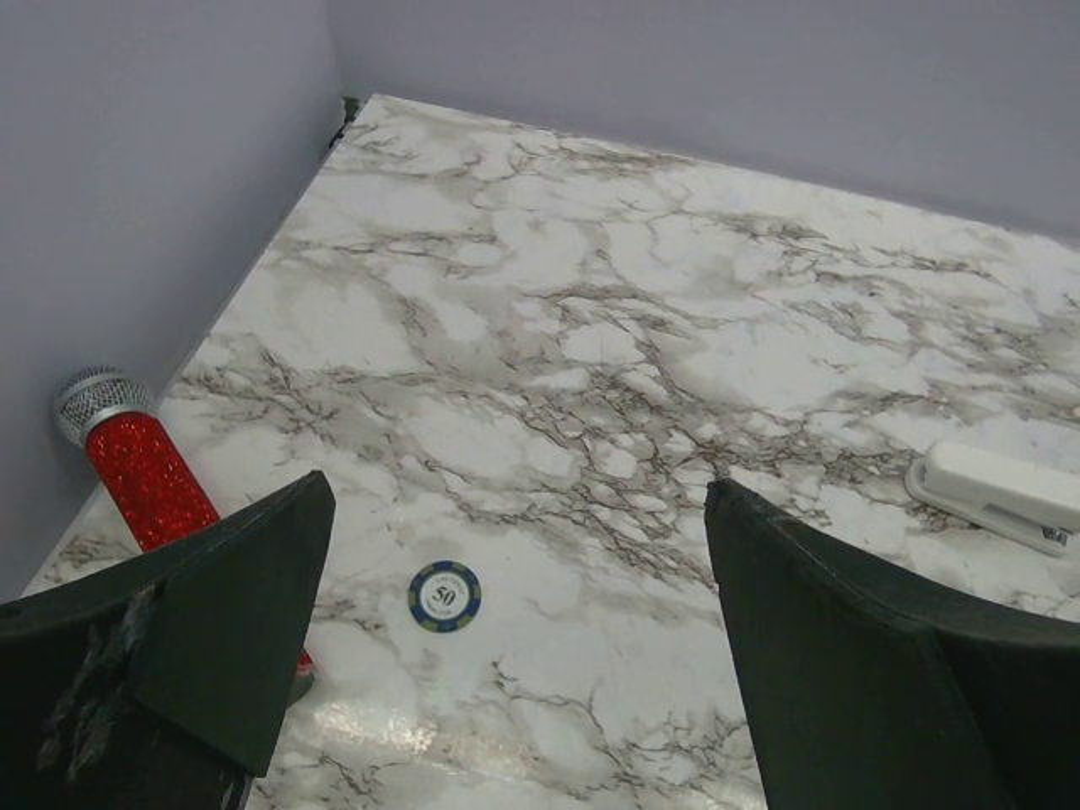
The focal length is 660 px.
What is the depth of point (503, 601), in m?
0.365
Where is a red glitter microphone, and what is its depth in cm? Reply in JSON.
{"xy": [144, 475], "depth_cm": 35.0}
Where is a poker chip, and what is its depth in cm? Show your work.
Pixel: (442, 594)
Edges: (407, 597), (480, 597)
Apparent size = 480 - 407 = 73 px
Physical size ≈ 4.0 cm
Distance = focal length × physical size / apparent size = 660 × 4.0 / 73 = 36.2 cm
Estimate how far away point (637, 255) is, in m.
0.535
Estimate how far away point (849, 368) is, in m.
0.485
